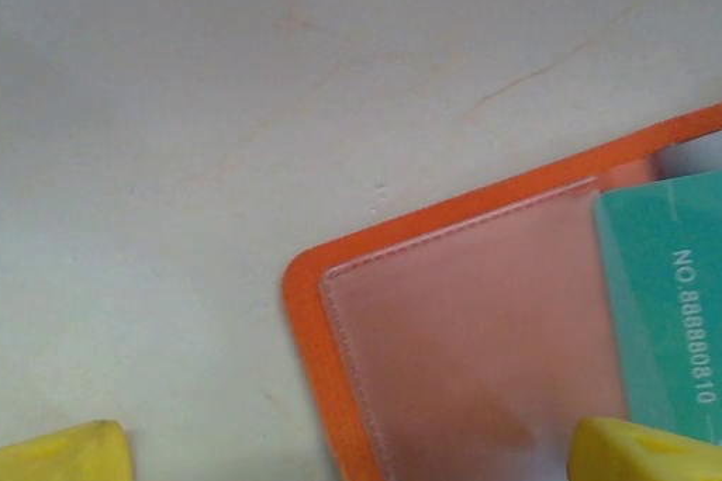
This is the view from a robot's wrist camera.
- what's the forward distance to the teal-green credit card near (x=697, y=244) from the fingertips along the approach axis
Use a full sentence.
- Looking down the gripper's axis, the fingertips are behind the teal-green credit card near (x=697, y=244) by 1.6 cm.
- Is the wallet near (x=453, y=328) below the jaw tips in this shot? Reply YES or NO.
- NO.
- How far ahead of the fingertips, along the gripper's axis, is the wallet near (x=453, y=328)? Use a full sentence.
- Ignoring sideways offset, the wallet near (x=453, y=328) is ahead of the fingertips along the gripper's pointing direction by 1.5 cm.
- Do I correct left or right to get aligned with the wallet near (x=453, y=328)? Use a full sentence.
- To reach the wallet near (x=453, y=328), the hand has to go right.
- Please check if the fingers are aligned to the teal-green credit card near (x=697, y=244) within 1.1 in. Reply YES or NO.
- NO
